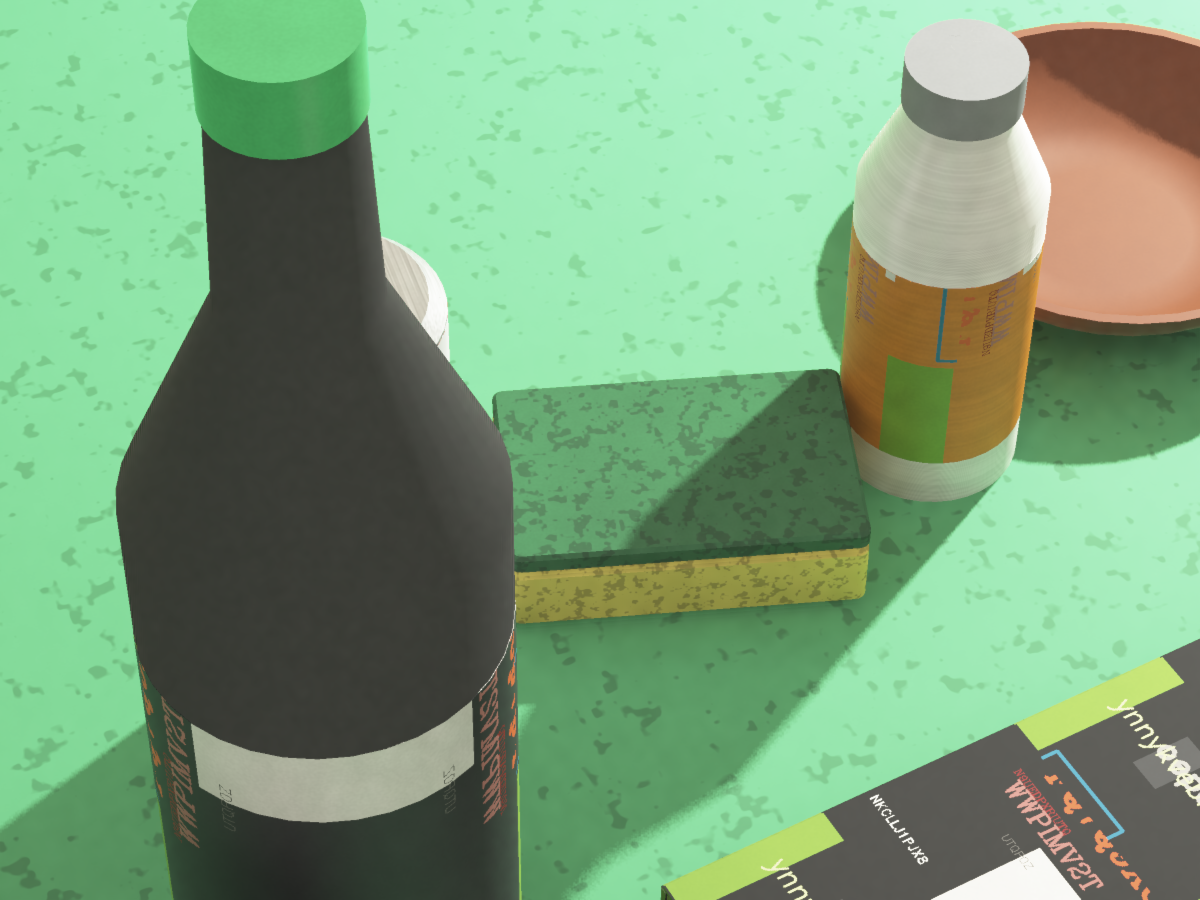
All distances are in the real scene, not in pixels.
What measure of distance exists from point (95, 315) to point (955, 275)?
25.1 centimetres

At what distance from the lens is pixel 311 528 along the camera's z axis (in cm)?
62.7

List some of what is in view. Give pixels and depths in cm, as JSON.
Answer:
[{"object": "bottle", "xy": [945, 269], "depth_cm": 84.7}]

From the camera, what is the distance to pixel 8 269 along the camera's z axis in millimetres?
967

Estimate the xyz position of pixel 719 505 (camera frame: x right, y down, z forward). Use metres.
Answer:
(0.030, 0.014, 0.872)

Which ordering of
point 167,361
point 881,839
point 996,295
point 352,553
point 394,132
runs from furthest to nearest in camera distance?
point 394,132, point 167,361, point 996,295, point 881,839, point 352,553

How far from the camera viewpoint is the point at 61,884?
32.46 inches

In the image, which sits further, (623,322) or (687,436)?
(623,322)

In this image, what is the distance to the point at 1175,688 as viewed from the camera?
0.836 metres

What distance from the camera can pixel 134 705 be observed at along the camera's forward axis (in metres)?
0.862

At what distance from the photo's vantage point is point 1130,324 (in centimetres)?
91.6

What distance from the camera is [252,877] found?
0.695 meters

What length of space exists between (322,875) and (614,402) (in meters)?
0.236

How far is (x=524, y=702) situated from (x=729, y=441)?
0.286 ft

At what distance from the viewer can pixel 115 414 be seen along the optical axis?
0.929 m

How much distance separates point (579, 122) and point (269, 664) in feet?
1.301

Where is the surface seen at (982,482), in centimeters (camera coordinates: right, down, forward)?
(10.1, 0.9, 91.0)

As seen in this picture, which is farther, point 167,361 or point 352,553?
point 167,361
